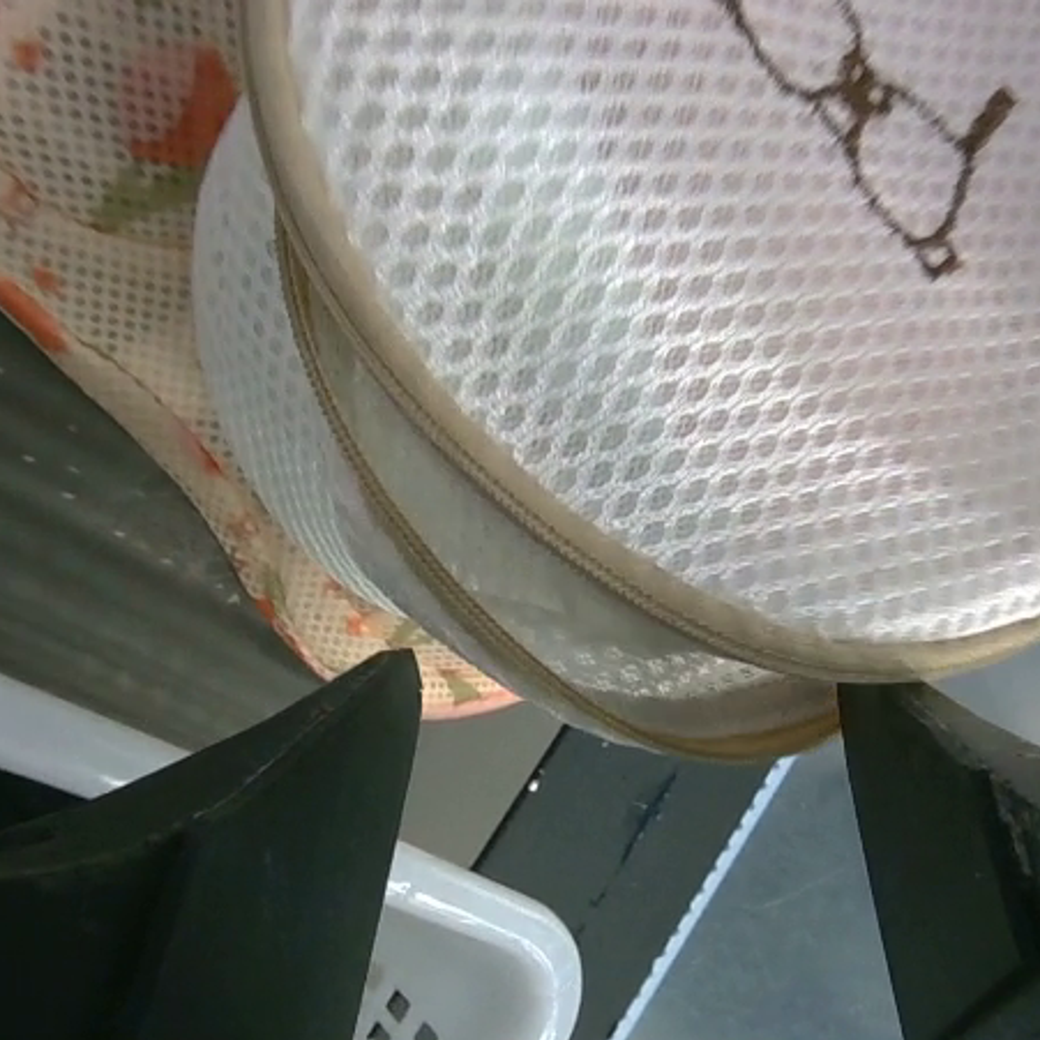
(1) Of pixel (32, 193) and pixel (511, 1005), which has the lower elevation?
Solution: It's pixel (32, 193).
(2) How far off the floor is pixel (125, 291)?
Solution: It's 27 mm up.
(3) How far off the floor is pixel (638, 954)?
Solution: Its height is 0 mm.
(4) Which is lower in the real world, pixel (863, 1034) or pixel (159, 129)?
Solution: It's pixel (863, 1034).
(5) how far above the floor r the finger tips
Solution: The tips are 156 mm up.
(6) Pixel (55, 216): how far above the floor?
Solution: Its height is 27 mm.
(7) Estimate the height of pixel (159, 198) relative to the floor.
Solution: It's 32 mm up.
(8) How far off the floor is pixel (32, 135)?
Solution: Its height is 32 mm.
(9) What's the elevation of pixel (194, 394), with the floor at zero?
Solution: It's 23 mm up.
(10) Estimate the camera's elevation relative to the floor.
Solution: The camera is at 268 mm.
